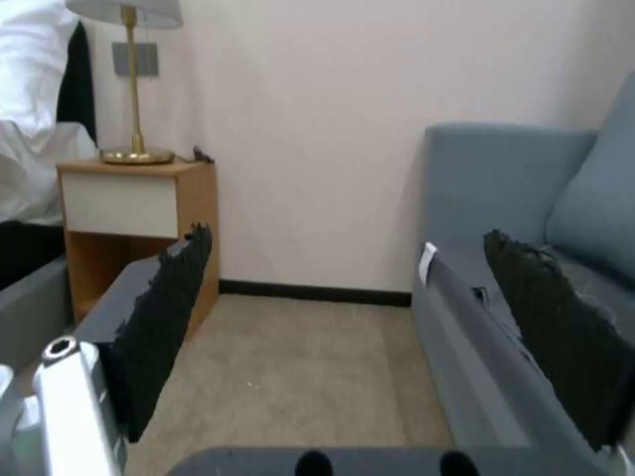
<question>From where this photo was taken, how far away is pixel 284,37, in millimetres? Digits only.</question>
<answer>1213</answer>
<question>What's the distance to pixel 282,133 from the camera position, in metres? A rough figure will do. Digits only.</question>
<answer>1.28</answer>
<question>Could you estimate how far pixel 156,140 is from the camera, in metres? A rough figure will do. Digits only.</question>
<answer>1.32</answer>
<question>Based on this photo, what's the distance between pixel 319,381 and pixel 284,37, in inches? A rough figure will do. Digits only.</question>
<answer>37</answer>
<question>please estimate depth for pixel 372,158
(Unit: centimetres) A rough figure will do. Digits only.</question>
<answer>127</answer>
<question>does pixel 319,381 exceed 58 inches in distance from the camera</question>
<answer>no</answer>
